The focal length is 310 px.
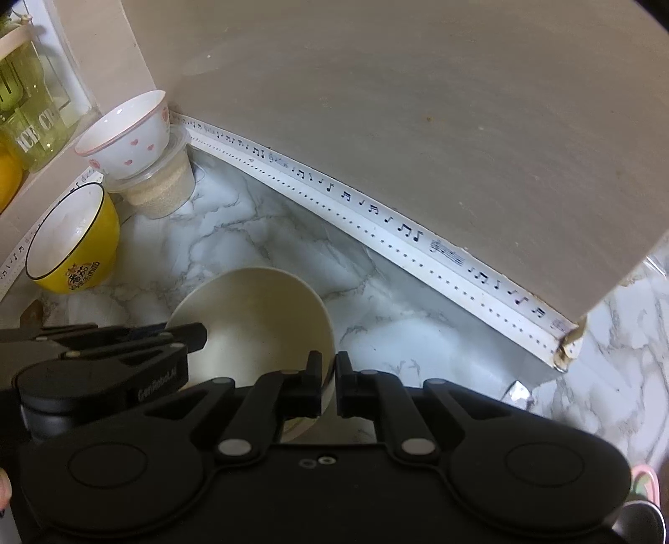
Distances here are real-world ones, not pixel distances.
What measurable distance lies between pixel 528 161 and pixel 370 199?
0.113 metres

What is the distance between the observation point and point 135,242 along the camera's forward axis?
1.013 feet

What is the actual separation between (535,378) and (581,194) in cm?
13.6

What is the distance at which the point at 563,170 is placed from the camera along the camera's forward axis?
0.089m

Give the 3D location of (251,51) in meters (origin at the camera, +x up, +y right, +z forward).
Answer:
(0.151, -0.049, 0.156)

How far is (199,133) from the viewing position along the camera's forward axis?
0.299 metres

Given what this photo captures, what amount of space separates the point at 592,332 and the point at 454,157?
21.7 cm

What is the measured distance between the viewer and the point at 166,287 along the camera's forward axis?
271 mm

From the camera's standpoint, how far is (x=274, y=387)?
8.7 cm

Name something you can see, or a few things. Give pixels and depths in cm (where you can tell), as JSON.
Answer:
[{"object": "plain cream bowl", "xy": [255, 322], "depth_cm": 18.3}, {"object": "white bowl", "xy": [126, 138], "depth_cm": 21.5}, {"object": "yellow bowl", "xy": [71, 247]}]

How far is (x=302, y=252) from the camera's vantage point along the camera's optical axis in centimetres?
27.1

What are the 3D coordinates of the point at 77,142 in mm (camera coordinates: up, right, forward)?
(171, -301, 253)

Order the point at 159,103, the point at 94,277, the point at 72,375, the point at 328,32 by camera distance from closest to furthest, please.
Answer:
the point at 72,375 → the point at 328,32 → the point at 159,103 → the point at 94,277

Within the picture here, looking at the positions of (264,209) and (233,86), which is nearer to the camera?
(233,86)

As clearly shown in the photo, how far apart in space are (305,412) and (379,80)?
14.2cm

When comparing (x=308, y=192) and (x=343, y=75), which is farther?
(x=308, y=192)

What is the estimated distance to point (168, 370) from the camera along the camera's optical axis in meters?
0.118

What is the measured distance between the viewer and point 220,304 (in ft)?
0.593
